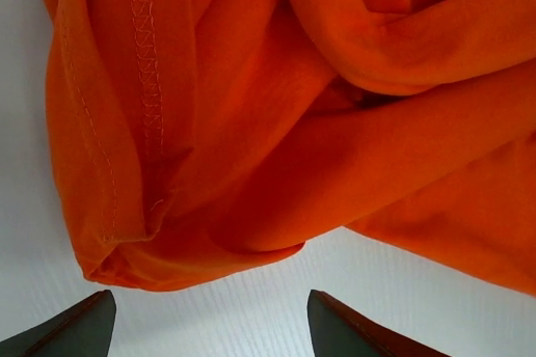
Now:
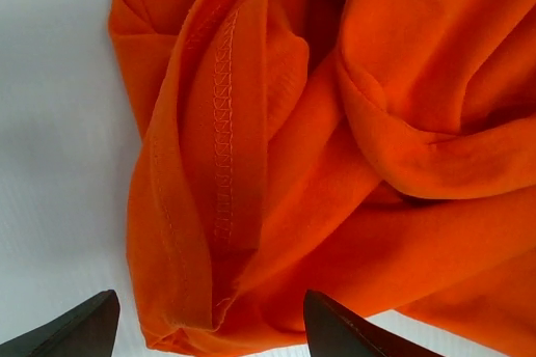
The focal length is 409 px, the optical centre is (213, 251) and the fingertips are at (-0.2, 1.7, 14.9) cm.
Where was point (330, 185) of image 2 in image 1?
[276, 84]
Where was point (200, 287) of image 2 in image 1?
[130, 191]
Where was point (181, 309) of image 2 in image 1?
[111, 221]
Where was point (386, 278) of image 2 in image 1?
[339, 189]
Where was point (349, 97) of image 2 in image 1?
out of view
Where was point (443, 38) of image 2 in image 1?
out of view
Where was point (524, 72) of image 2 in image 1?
out of view
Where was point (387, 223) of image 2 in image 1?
[338, 127]
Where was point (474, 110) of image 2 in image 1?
out of view
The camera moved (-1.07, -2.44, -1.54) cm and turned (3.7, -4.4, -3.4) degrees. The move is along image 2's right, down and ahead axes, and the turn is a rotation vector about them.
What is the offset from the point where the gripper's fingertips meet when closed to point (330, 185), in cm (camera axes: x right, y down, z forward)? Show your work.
Match in image 1: (276, 84)
Lens distortion: small
With the camera's turn undone = (276, 84) rotated by (-3.7, 4.4, 3.4) degrees = (316, 117)
Parallax in y = 117 - 185 = -68 px
Pixels from centre = 117 - 251 = -134 px
Depth = (focal length × move down - pixels from centre × move ahead) / parallax = (409 × (-2.44) - (-134) × (-1.54)) / (-68) = (-997.96 - 206.36) / (-68) = -1204.32 / (-68) = 17.7 cm
Right of the camera = (x - centre x) × depth / focal length = (330 - 213) × 17.7 / 409 = 5.1 cm
Down from the camera = (y - centre y) × depth / focal length = (185 - 251) × 17.7 / 409 = -2.9 cm
Offset = (right, down, depth) - fingertips = (5.1, -2.9, 17.7) - (-0.2, 1.7, 14.9) = (5.3, -4.6, 2.8) cm
Is that point where the fingertips would close? no
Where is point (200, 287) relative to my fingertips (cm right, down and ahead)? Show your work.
Match in image 1: (130, 191)
Lens distortion: small
With the camera's turn undone = (130, 191) rotated by (-3.7, 4.4, 3.4) degrees = (166, 215)
Parallax in y = 215 - 287 = -72 px
Pixels from centre = 215 - 251 = -36 px
Depth = (focal length × move down - pixels from centre × move ahead) / parallax = (409 × (-2.44) - (-36) × (-1.54)) / (-72) = (-997.96 - 55.44) / (-72) = -1053.4 / (-72) = 14.6 cm
Right of the camera = (x - centre x) × depth / focal length = (200 - 213) × 14.6 / 409 = -0.5 cm
Down from the camera = (y - centre y) × depth / focal length = (287 - 251) × 14.6 / 409 = 1.3 cm
Offset = (right, down, depth) - fingertips = (-0.5, 1.3, 14.6) - (-0.2, 1.7, 14.9) = (-0.3, -0.4, -0.3) cm
Is that point where the fingertips would close? yes
